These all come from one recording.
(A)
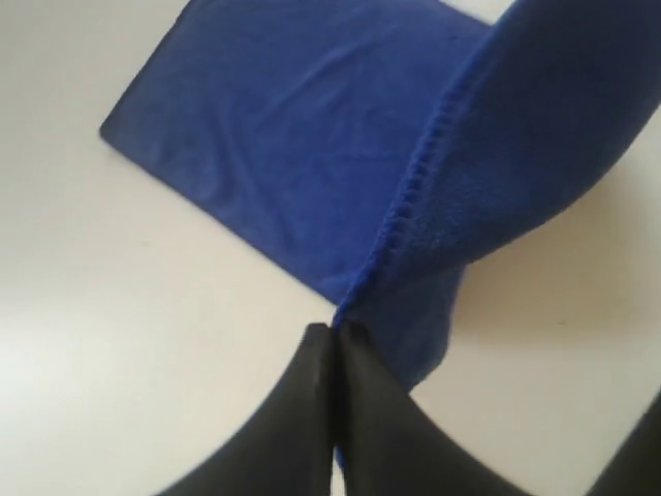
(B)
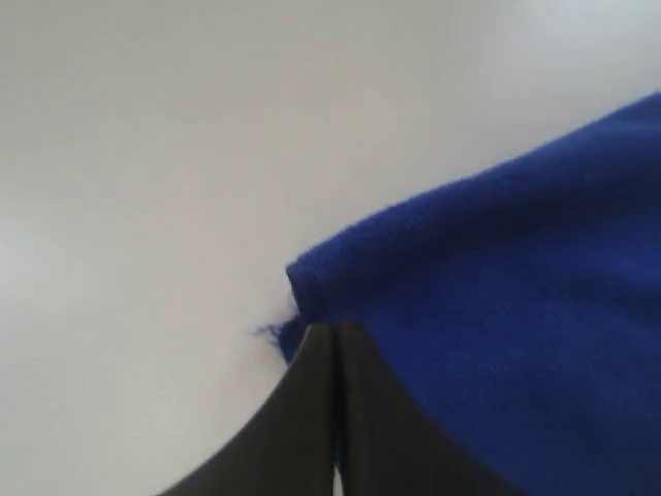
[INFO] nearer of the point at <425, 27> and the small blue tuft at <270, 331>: the small blue tuft at <270, 331>
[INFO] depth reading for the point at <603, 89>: 0.22 m
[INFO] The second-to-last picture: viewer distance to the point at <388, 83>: 0.46 m
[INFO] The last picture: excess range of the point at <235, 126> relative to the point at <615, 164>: 0.04 m
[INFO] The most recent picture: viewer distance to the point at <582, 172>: 0.20 m
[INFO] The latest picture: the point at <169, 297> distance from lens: 0.21 m
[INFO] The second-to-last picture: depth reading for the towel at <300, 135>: 0.47 m
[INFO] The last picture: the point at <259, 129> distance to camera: 0.23 m
